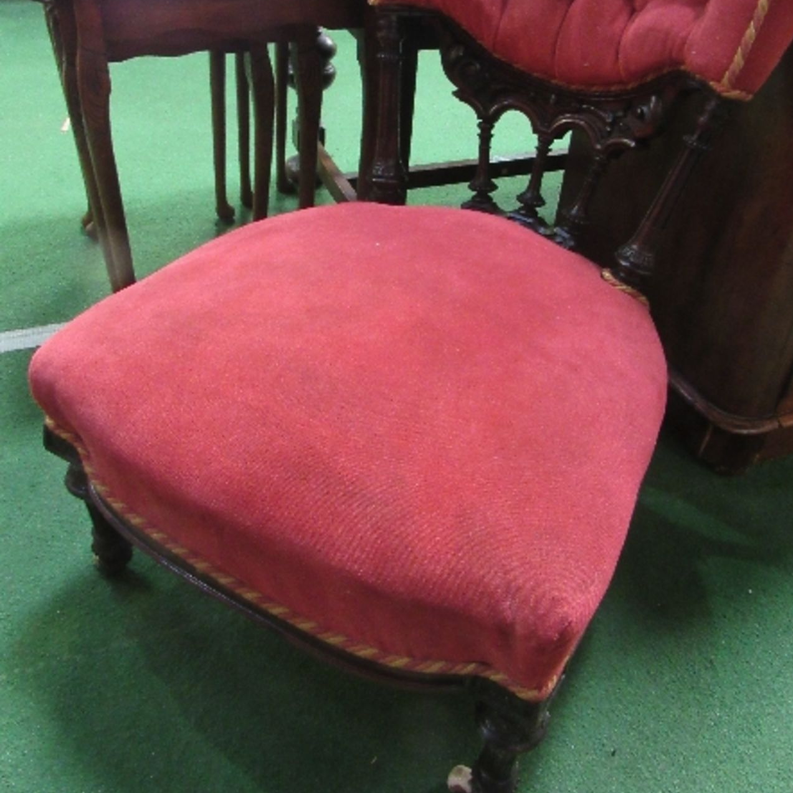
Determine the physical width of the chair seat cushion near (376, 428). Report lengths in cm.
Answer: Approx. 46.0cm.
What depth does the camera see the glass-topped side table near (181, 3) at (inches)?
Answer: Approx. 44.8in.
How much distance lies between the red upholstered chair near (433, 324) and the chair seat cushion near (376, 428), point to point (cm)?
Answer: Approx. 12.6cm.
